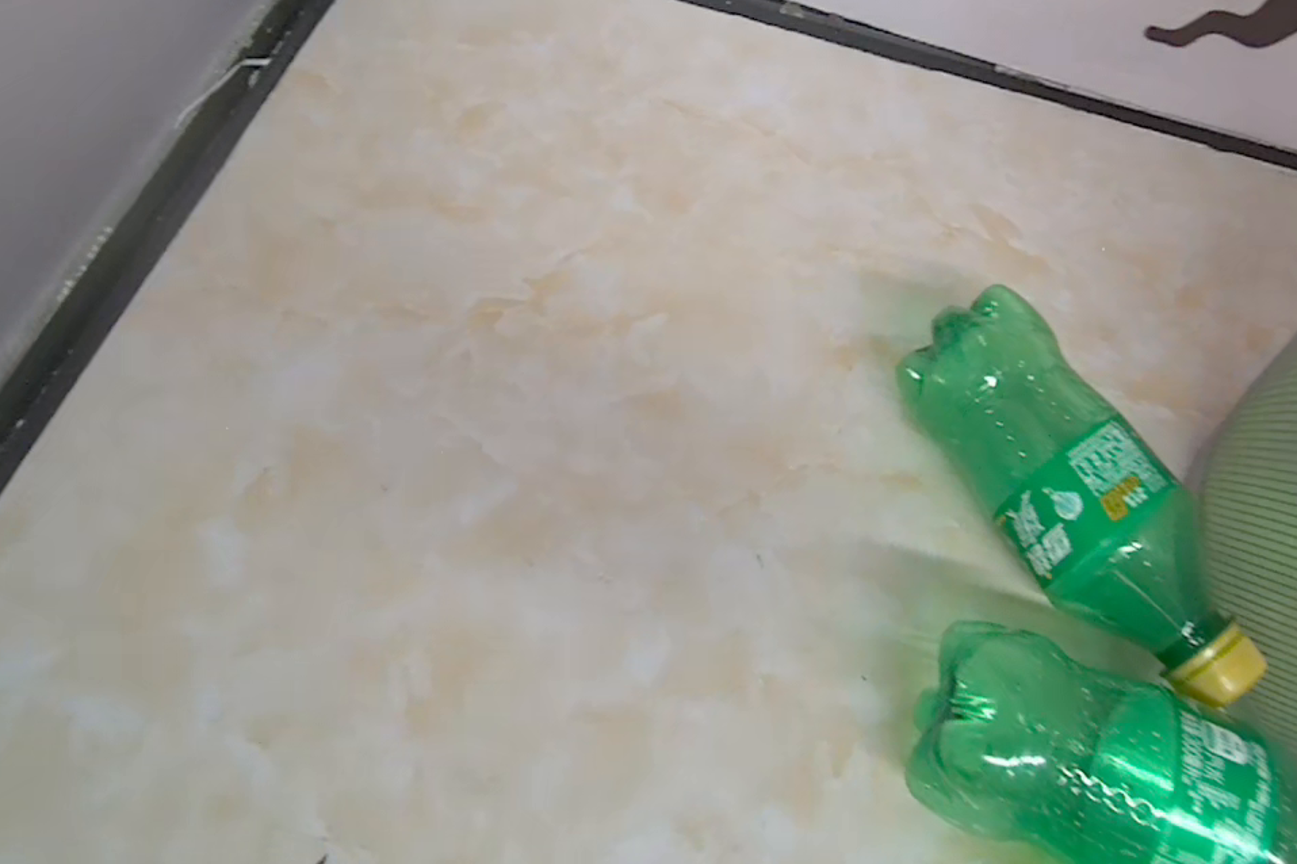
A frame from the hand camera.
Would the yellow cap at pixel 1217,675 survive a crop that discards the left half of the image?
Yes
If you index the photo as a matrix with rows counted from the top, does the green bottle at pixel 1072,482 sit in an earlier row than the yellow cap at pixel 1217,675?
Yes
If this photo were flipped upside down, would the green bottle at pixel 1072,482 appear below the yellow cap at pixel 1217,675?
Yes
